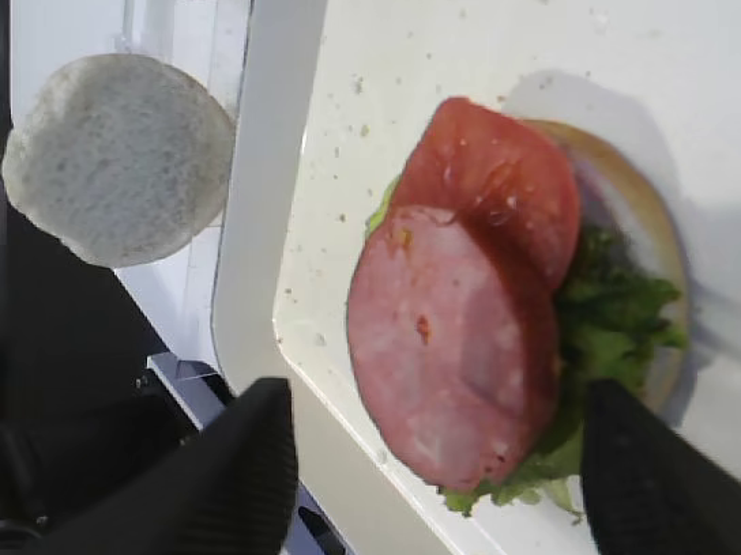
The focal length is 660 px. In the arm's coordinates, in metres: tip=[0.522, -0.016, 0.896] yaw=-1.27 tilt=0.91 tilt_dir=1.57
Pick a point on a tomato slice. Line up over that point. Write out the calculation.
Tomato slice: at (482, 165)
Going straight down, the gripper lands at: (522, 401)
Offset right in the image ≈ -0.025 m
Offset up in the image ≈ 0.047 m
Image right, in the arm's axes = (cos(yaw), sin(yaw)) = (cos(-1.27), sin(-1.27)) = (0.296, -0.955)
Image up, in the arm's axes = (-sin(yaw), cos(yaw)) = (0.955, 0.296)
Move = offset right * image right + offset up * image up = -0.025 * (0.296, -0.955) + 0.047 * (0.955, 0.296) = (0.037, 0.038) m
Target = tip + move = (0.522, -0.016) + (0.037, 0.038) = (0.559, 0.022) m
Length of the move = sqrt(0.037^2 + 0.038^2) = 0.053 m
Lined up to begin with (within 0.02 m)? 0.053 >= 0.02, so no
